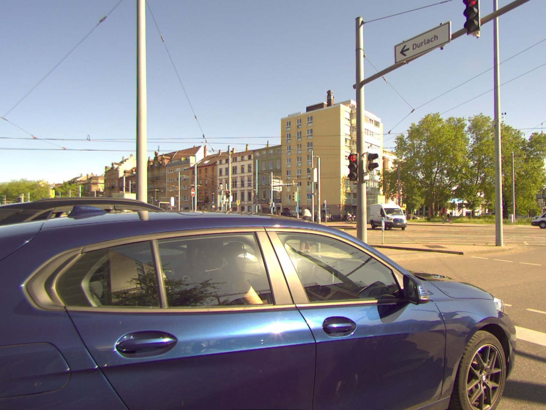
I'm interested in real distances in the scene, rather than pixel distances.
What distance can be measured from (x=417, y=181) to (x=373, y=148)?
39.4ft

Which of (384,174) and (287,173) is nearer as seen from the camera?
(384,174)

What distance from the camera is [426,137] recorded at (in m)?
59.3

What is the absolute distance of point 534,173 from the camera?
62.9 m

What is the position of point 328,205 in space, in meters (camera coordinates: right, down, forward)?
(11.52, 0.11, 69.59)

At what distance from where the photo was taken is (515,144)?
69.0 meters

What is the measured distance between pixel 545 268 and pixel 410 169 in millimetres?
58930

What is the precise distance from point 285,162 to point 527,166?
153 feet

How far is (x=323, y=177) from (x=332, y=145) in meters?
6.43

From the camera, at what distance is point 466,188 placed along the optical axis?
55480mm

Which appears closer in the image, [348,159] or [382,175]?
[348,159]

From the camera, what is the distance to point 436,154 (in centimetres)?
5925

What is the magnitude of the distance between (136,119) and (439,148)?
2395 inches

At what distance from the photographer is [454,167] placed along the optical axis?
61737 millimetres

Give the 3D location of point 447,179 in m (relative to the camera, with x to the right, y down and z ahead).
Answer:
(34.35, -4.82, 66.40)

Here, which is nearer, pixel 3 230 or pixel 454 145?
pixel 3 230

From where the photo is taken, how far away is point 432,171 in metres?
72.9

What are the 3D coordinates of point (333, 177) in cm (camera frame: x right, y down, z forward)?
(1247, -537, 6869)

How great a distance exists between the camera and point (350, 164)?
1032cm

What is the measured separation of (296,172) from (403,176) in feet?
73.9

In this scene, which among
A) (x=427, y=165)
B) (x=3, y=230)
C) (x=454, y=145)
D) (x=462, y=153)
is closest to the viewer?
(x=3, y=230)

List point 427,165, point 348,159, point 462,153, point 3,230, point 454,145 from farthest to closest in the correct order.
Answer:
1. point 462,153
2. point 427,165
3. point 454,145
4. point 348,159
5. point 3,230

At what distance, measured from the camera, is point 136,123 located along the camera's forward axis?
27.7 ft
